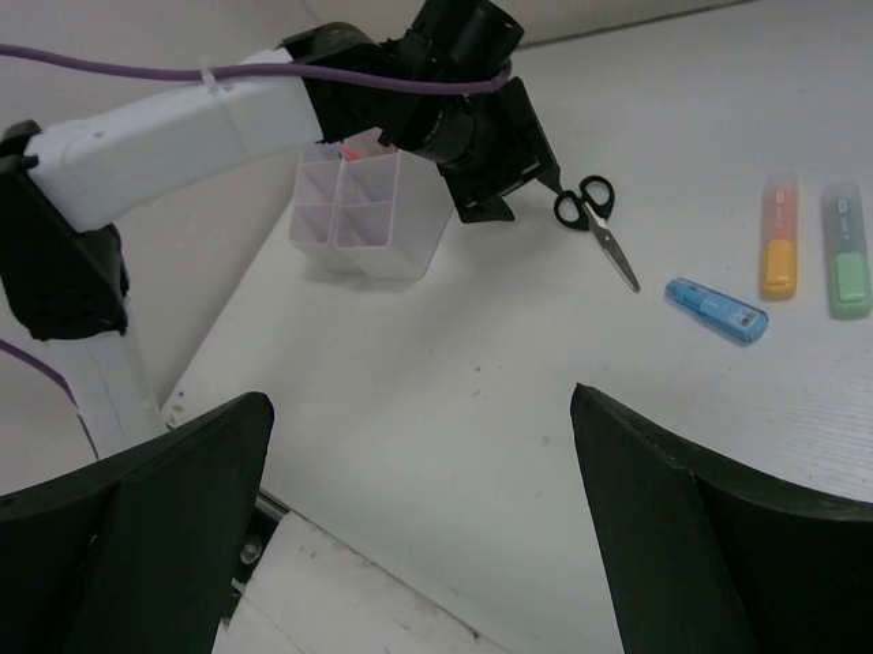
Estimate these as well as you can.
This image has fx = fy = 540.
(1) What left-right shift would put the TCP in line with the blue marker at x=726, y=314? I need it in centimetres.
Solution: Right 23.0cm.
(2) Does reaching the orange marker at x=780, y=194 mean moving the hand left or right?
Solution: Right.
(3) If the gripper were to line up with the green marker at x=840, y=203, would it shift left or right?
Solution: Right.
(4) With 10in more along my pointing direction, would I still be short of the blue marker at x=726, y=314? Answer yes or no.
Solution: No.
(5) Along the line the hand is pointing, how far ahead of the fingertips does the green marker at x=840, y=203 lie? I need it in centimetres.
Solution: 26.0cm.
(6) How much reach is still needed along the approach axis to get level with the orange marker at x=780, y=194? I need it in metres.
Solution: 0.291m.
